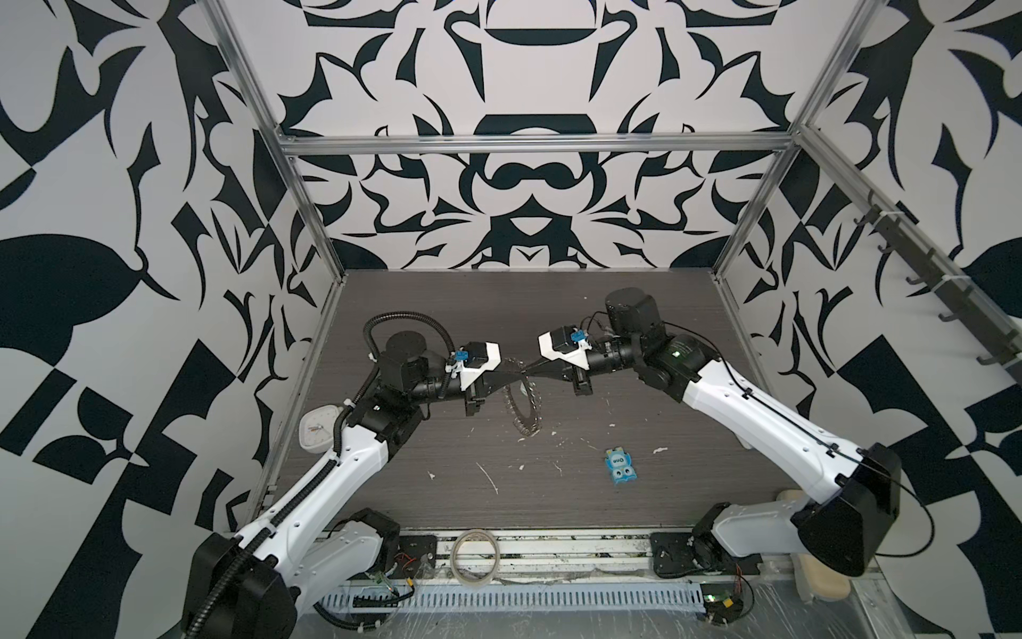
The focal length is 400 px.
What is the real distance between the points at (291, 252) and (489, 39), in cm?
69.3
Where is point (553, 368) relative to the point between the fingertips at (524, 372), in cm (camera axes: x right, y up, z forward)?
4.5, 1.2, -4.1
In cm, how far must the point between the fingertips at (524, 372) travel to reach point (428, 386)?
15.5
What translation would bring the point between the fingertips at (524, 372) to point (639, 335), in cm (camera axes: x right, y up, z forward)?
16.1, 6.6, -9.0
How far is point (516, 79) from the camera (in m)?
0.855
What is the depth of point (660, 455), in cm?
88.1
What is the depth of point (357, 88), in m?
0.862
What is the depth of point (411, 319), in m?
0.516
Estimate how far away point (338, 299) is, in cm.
120.0
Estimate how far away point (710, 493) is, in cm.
84.0
